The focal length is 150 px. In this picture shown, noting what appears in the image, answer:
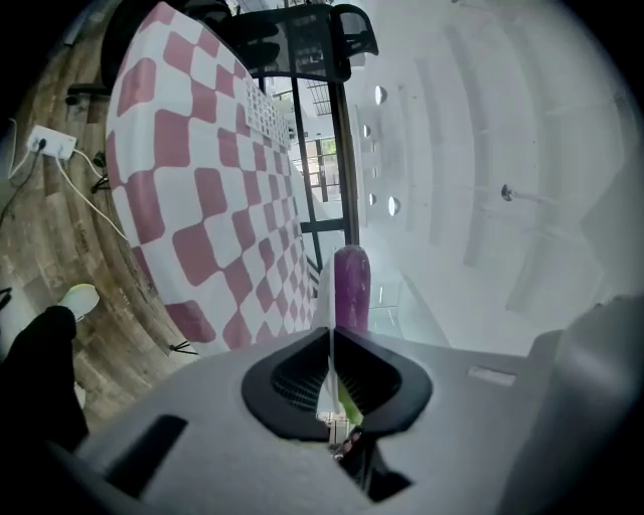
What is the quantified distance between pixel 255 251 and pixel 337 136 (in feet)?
2.282

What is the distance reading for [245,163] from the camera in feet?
1.068

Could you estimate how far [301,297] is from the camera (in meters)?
0.713

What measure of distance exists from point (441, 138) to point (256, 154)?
4738mm

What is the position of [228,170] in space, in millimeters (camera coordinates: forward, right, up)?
(270, -207, 188)

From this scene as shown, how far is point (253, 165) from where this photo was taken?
14.21 inches

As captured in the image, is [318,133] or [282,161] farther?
[318,133]

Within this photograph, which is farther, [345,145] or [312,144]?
[312,144]

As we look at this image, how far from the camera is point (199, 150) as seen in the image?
0.188 m

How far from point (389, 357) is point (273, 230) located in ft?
1.579

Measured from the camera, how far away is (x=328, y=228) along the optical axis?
2.812 feet

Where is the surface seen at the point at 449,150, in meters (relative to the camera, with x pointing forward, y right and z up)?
(2.572, 2.979, 2.564)

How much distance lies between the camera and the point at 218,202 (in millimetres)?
251

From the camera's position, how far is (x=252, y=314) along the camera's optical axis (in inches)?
13.18

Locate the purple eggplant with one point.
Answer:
[351, 287]

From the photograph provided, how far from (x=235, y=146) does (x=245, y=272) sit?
302 millimetres

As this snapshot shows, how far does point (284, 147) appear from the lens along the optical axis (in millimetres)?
573

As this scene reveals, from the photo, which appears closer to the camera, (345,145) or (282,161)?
(282,161)
